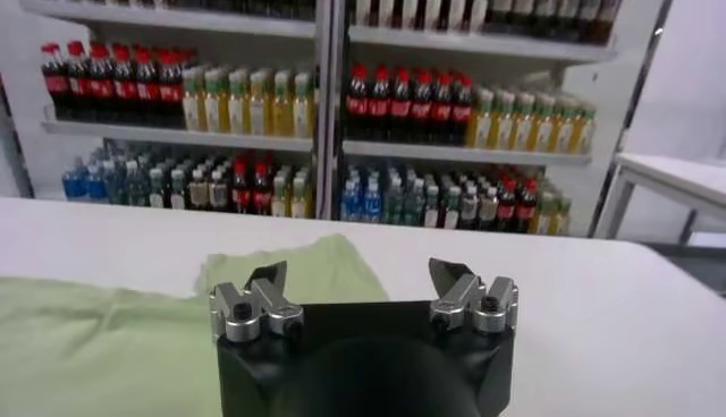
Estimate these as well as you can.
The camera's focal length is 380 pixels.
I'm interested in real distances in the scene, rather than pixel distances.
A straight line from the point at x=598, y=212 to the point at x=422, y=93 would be seventy-four centimetres long.
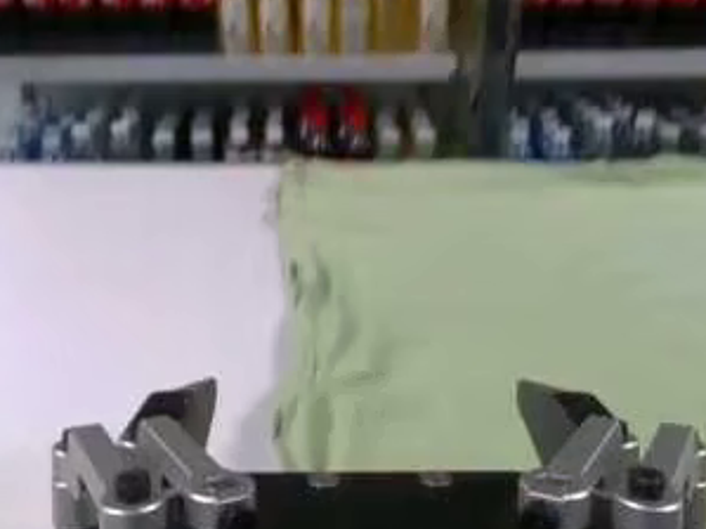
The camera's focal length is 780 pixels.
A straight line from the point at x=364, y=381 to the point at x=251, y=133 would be one hundred twenty-one centimetres long.
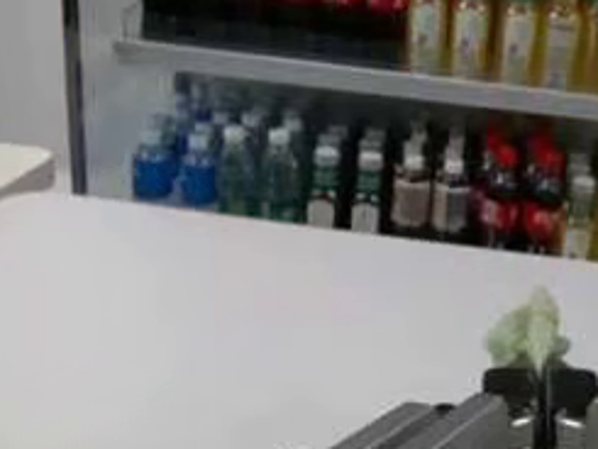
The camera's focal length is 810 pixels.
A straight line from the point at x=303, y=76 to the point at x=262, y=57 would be seven centimetres long.
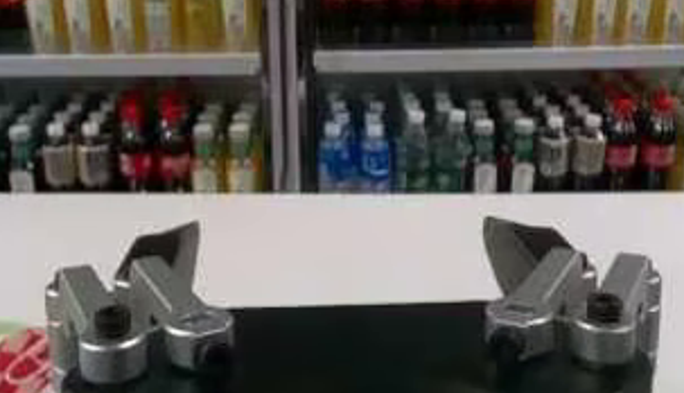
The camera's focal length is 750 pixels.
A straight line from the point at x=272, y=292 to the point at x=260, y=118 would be one hundred nine centimetres long.
